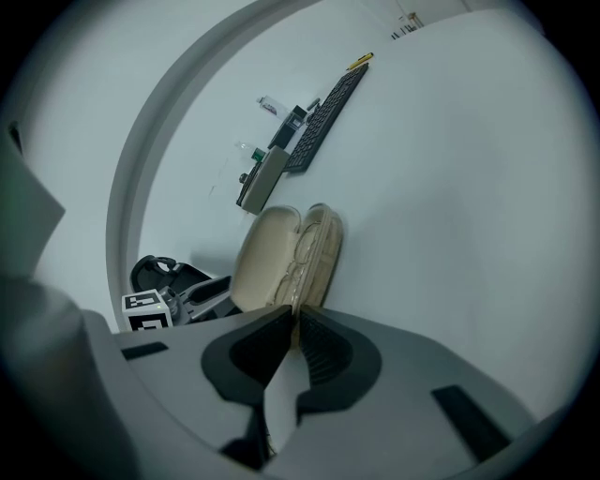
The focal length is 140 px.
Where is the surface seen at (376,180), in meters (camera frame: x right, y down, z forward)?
(0.086, -0.063, 0.140)

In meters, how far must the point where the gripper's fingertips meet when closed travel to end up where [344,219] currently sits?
0.11

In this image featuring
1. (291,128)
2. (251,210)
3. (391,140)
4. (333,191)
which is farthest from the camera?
(291,128)

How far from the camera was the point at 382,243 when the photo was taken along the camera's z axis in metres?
0.11

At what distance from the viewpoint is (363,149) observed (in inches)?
6.74

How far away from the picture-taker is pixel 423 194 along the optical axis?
9.4 cm

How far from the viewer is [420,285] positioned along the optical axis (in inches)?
3.10

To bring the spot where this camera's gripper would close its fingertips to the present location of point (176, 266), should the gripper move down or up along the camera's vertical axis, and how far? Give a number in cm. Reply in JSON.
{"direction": "down", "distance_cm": 8.3}

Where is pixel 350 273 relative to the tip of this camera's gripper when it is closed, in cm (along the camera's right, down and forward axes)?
(5.7, -1.8, 2.4)

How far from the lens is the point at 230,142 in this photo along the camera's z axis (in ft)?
2.06

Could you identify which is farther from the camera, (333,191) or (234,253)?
(234,253)

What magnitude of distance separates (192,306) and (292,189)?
305 millimetres

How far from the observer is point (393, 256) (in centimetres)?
10.3

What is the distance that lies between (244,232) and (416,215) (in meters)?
0.63

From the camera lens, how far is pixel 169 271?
479mm

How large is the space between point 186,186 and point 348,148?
813 millimetres

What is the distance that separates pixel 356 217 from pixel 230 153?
2.594 feet

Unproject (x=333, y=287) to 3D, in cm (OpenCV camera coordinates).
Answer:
(3.6, 5.2, 14.0)

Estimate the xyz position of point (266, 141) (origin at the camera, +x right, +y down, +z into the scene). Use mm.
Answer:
(-181, -541, 697)

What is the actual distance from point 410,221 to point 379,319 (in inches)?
3.25

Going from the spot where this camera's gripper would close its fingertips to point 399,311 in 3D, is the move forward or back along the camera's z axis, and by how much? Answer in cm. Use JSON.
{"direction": "back", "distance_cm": 2.3}

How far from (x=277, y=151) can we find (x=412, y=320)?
0.50 meters

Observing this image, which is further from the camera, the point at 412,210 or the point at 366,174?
the point at 366,174

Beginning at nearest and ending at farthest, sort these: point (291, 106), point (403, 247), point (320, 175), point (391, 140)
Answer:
point (403, 247), point (391, 140), point (320, 175), point (291, 106)

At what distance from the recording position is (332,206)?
187 mm

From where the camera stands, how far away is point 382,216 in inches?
4.83
